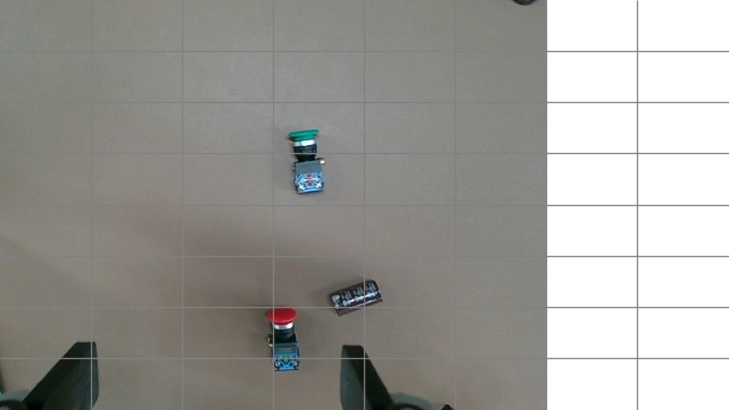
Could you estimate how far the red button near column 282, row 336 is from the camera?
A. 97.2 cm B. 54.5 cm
B. 54.5 cm
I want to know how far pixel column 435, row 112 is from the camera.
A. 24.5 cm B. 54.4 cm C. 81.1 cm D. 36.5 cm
B. 54.4 cm
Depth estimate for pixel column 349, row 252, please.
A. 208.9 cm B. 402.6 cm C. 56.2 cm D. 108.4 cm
C. 56.2 cm
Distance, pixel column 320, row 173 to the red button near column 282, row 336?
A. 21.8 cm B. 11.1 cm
A. 21.8 cm
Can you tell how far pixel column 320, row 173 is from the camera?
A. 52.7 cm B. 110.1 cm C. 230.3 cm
A. 52.7 cm
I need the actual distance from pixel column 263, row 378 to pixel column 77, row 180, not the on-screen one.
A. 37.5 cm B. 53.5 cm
A. 37.5 cm
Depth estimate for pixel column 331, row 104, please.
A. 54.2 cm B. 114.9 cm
A. 54.2 cm
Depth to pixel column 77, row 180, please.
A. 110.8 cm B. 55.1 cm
B. 55.1 cm
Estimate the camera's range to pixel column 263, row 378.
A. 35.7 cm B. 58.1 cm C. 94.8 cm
B. 58.1 cm
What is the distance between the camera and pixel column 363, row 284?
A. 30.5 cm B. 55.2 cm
B. 55.2 cm
